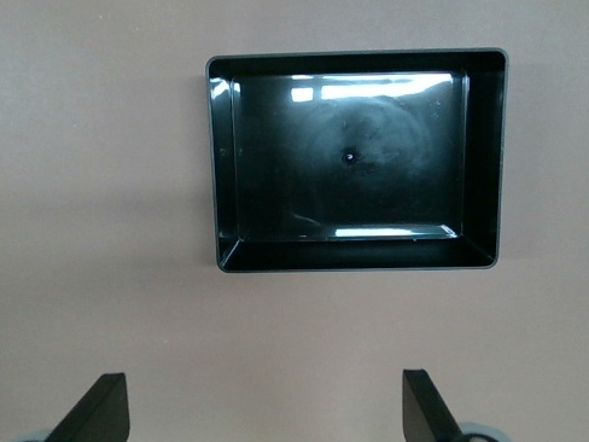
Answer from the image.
1. Depth estimate for the black box seen at (x=487, y=160), please. (Use 'skip' if it's out of view.)
approximately 55.0 centimetres
